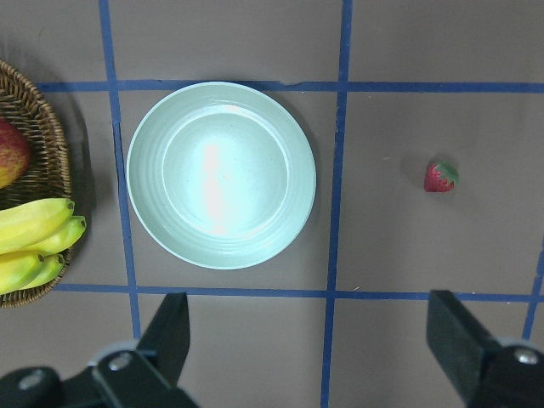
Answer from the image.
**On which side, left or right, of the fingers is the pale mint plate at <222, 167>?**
left

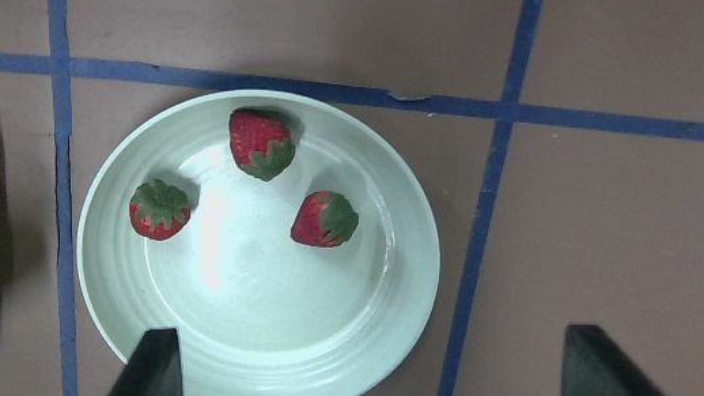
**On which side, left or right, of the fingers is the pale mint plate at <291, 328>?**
left

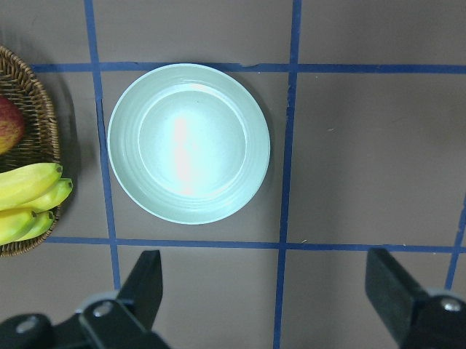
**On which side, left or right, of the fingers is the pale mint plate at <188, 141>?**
left

